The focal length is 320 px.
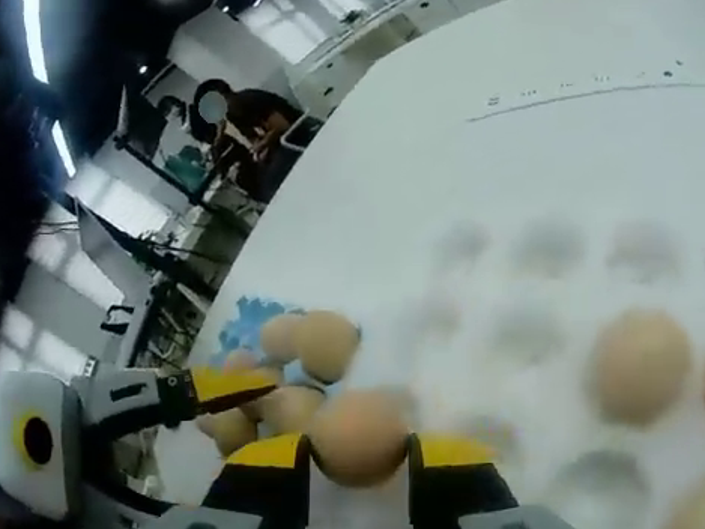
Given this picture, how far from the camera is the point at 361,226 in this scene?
33.1cm

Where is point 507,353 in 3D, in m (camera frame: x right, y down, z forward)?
(0.066, 0.037, 0.120)

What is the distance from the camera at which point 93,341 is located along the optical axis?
9.656ft

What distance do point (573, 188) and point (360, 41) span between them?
3290 mm

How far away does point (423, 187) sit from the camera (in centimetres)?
29.4

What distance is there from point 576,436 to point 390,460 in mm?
70

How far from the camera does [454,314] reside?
0.497ft

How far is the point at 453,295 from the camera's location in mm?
160

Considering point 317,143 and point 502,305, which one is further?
point 317,143

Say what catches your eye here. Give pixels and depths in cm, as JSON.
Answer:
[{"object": "smooth tan egg", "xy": [360, 436], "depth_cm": 10.1}]

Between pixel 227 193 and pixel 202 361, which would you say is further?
pixel 227 193

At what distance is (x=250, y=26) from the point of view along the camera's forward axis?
11.357ft

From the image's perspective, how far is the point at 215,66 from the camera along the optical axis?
3.442 metres

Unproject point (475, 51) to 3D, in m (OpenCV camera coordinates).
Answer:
(0.202, -0.363, 0.415)

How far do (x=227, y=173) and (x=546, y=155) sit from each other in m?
2.144

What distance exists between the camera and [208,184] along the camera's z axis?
164.4 cm

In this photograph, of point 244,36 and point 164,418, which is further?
point 244,36
